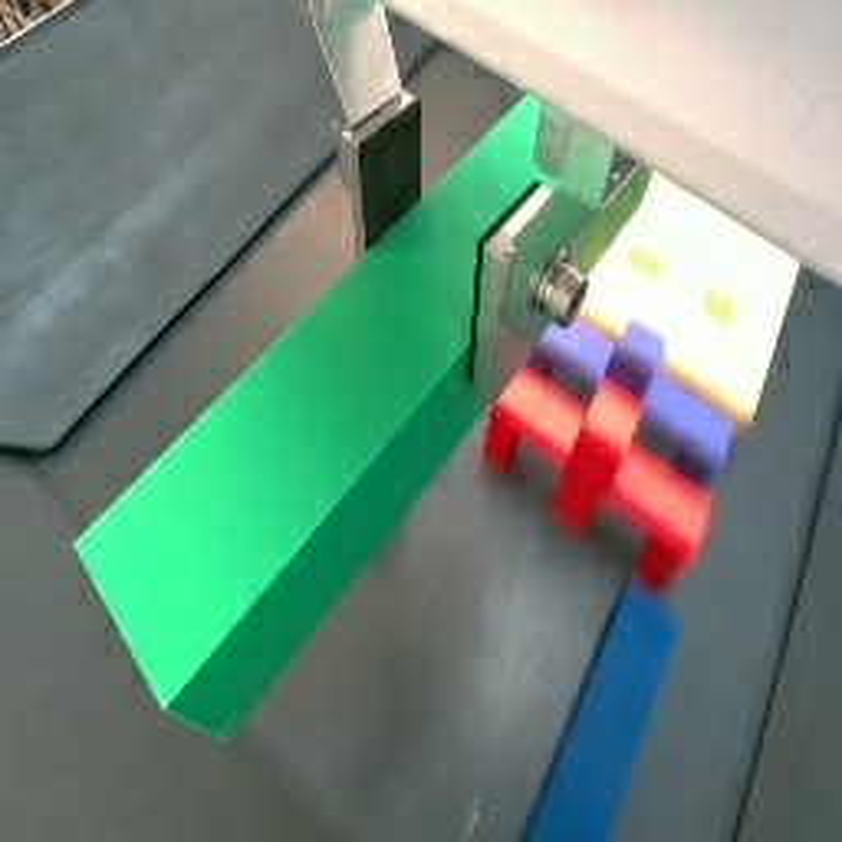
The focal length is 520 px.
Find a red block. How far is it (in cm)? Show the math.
Location: (613, 419)
Endpoints: (570, 524), (623, 390)
Apparent size = √((623 - 570)² + (524 - 390)²) = 144 px
Actual size ≈ 10.1 cm
Depth = focal length · actual size / apparent size = 520 · 10.1 / 144 = 36.5 cm
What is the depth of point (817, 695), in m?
0.34
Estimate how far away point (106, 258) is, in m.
0.46
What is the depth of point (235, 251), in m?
0.53
